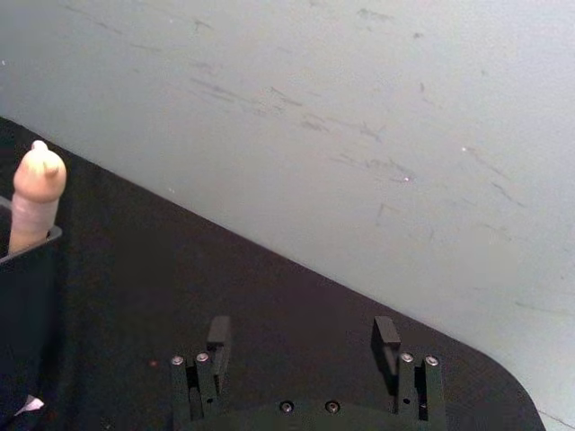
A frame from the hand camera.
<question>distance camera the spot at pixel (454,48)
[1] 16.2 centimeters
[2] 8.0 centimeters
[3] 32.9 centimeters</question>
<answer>[3] 32.9 centimeters</answer>
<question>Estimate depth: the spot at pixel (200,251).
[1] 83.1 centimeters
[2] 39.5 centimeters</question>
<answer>[2] 39.5 centimeters</answer>
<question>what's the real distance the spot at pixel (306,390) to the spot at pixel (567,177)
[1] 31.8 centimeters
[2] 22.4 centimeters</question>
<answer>[1] 31.8 centimeters</answer>
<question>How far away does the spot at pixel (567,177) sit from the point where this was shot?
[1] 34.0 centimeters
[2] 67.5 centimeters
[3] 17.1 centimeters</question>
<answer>[1] 34.0 centimeters</answer>
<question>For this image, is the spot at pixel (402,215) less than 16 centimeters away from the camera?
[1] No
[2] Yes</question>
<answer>[1] No</answer>
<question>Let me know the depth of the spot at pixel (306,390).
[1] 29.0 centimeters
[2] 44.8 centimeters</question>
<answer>[1] 29.0 centimeters</answer>
